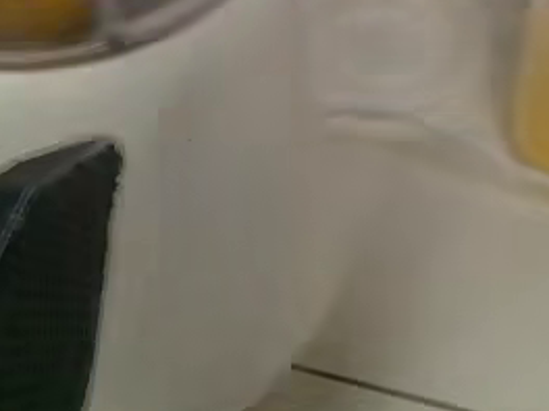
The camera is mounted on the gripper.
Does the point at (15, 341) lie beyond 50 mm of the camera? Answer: yes
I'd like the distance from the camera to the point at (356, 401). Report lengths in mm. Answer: Maybe 281 mm.
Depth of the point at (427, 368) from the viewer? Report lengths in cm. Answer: 28.8 cm or so.
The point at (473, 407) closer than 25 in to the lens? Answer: yes
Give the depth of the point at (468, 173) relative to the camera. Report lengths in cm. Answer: I'd estimate 34.0 cm.
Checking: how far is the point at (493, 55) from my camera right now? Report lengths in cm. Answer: Estimated at 37.4 cm.
